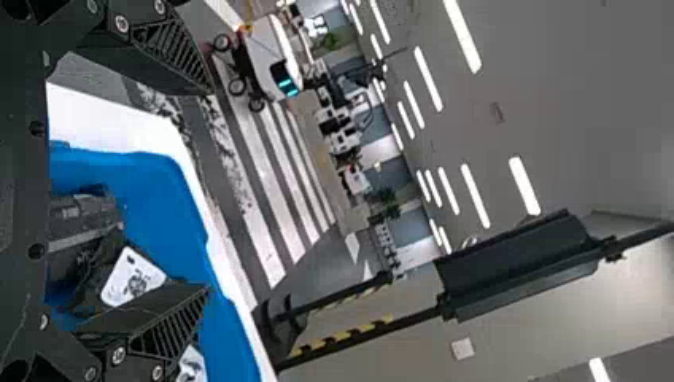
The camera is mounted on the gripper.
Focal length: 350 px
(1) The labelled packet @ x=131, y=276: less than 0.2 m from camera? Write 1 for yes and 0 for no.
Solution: 0
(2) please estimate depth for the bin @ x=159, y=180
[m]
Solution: 0.42
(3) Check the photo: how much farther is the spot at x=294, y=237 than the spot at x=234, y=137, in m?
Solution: 0.57
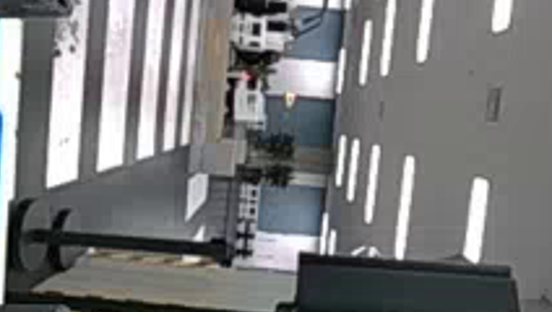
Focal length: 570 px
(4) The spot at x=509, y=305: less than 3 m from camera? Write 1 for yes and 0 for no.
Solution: 1
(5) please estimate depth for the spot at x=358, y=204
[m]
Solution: 9.37
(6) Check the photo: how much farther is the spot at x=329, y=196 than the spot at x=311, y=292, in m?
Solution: 8.27
